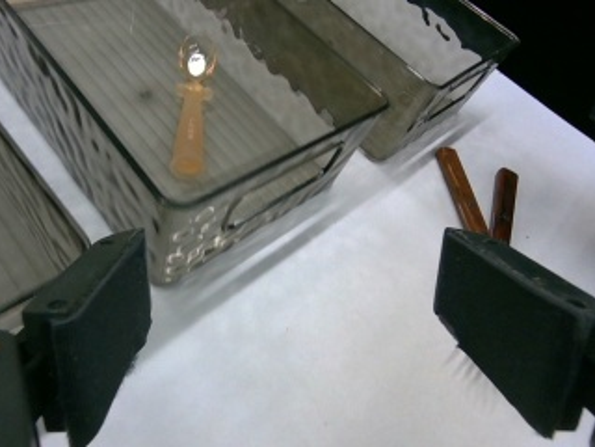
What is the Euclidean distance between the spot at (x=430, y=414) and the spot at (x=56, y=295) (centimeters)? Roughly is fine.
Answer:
21 cm
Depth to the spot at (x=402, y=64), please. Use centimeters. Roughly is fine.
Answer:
27 cm
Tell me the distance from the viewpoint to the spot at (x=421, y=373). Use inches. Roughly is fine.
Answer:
9 in
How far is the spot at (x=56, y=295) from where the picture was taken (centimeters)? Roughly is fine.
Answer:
7 cm
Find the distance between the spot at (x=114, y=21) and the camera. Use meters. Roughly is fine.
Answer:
0.31 m
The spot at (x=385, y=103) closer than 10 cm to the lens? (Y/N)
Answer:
N
